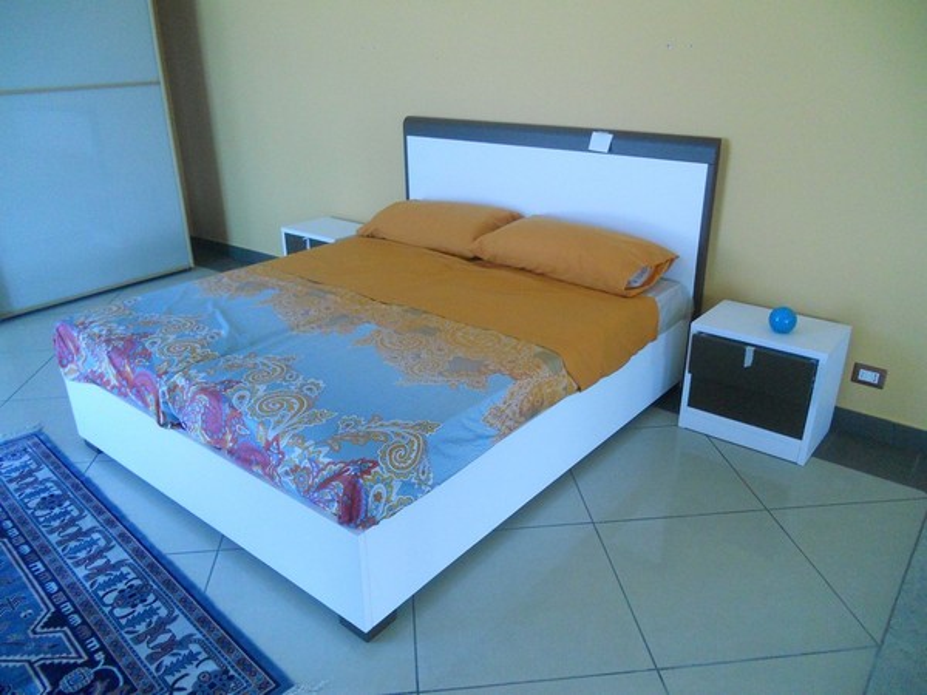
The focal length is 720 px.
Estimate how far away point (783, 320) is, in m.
2.728
